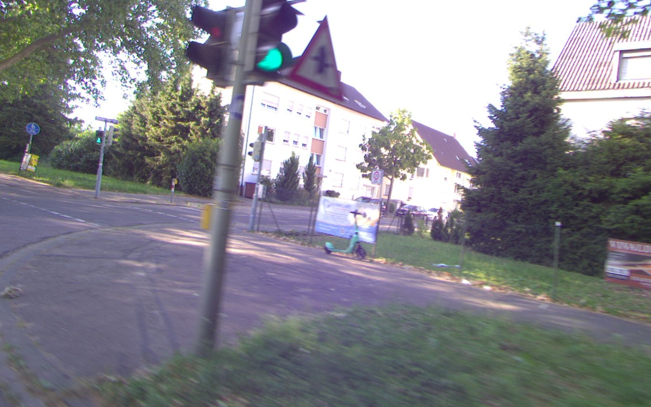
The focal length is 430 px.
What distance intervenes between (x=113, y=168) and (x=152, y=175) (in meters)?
7.27

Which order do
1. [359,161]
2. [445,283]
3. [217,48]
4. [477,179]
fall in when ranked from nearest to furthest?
1. [217,48]
2. [445,283]
3. [477,179]
4. [359,161]

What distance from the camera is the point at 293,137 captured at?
40287 millimetres

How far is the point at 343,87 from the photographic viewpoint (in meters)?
4.17

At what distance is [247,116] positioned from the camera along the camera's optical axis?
3.42 m

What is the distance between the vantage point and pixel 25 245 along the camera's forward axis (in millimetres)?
7779

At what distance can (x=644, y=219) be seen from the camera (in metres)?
12.7

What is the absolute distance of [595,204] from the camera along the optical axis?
14.2 meters

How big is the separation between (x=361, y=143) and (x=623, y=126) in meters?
34.4

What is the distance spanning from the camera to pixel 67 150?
4235cm

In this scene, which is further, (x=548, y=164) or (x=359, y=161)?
(x=359, y=161)

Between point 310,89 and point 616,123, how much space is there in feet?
50.2

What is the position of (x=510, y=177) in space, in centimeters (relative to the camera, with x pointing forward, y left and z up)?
(1601, -713, 97)

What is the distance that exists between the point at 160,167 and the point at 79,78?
8102 mm

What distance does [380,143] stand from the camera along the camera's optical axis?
1422 inches

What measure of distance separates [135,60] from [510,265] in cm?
2011

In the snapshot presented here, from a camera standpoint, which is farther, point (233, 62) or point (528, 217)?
point (528, 217)

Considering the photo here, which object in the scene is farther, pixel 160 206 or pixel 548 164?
pixel 160 206

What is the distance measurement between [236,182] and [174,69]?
2370cm

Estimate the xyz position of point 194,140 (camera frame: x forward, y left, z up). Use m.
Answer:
(31.96, 9.49, 4.44)

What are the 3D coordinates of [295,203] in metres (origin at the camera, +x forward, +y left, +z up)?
(35.73, 2.44, 0.01)

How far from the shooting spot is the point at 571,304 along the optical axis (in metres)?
8.49

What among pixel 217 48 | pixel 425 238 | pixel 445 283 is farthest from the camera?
pixel 425 238
